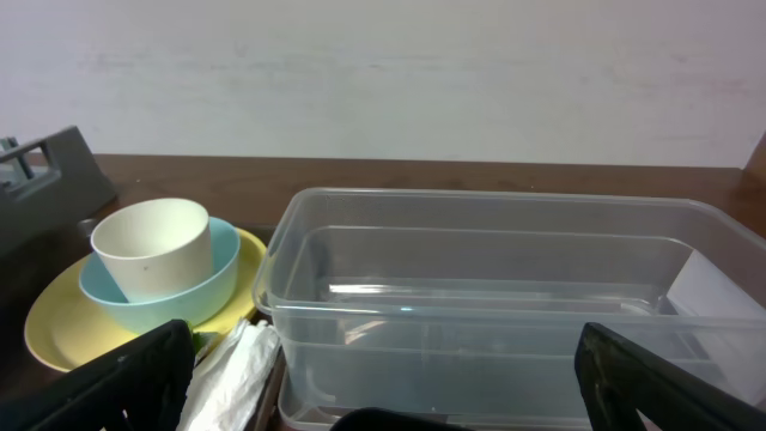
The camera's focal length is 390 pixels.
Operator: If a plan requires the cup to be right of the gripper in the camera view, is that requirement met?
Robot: no
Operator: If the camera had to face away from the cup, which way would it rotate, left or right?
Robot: right
